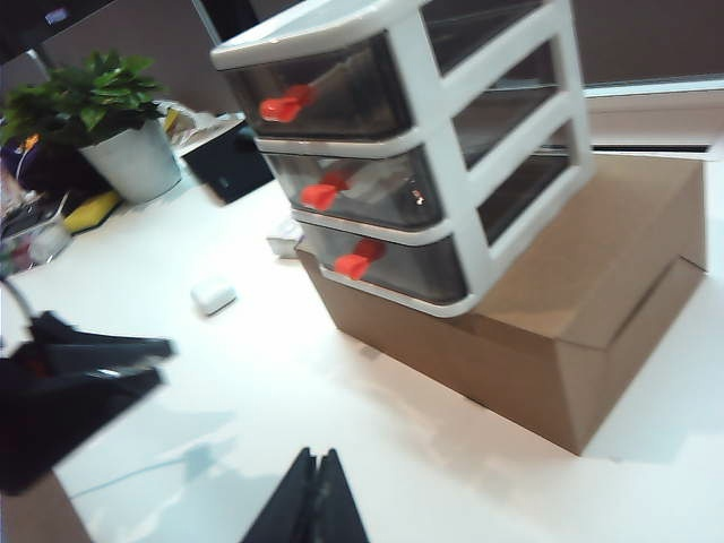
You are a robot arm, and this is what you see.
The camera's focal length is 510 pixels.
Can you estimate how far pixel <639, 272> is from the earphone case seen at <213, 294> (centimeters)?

It's about 42.2 cm.

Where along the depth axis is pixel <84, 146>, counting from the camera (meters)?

That's 0.914 m.

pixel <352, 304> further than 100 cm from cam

No.

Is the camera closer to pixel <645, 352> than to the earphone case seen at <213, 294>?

Yes.

